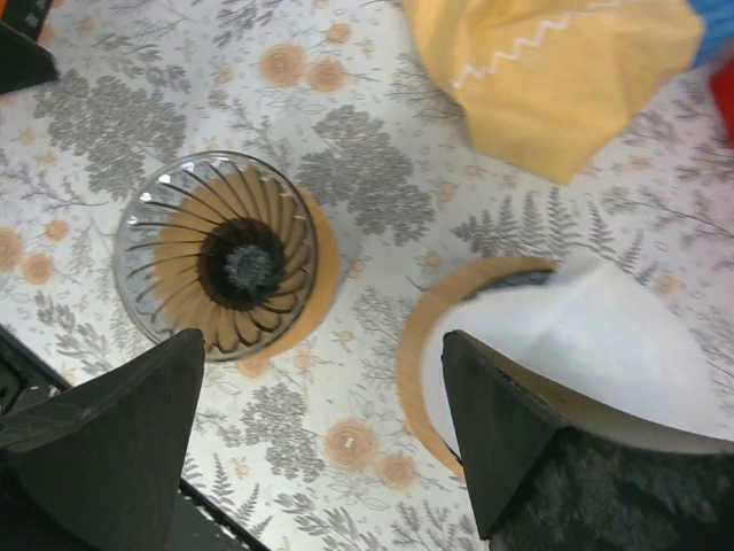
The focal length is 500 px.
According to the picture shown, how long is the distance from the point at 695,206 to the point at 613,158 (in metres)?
0.071

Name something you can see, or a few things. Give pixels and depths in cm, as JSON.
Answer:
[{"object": "white coffee filter", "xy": [590, 344], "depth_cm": 18.5}]

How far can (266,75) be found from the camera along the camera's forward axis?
0.427 metres

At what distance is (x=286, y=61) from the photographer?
427mm

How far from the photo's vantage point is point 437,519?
15.42 inches

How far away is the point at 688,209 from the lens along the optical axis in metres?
0.405

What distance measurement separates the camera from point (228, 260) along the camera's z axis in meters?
0.317

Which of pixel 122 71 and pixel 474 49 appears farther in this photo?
pixel 122 71

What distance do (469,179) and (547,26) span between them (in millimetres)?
119

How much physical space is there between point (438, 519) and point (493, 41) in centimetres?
35.8

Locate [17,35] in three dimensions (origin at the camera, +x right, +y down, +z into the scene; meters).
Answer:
(-0.141, -0.097, 0.188)

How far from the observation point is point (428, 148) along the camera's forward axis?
1.365 ft

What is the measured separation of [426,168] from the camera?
415 millimetres

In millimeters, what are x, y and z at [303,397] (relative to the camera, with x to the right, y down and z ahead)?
(-53, 100, 403)

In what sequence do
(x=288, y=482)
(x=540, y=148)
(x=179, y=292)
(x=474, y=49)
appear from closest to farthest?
(x=179, y=292) < (x=474, y=49) < (x=540, y=148) < (x=288, y=482)

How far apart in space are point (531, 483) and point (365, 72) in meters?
0.396

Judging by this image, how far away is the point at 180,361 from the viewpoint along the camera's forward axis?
0.402 ft

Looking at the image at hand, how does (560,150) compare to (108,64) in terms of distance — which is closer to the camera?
(560,150)
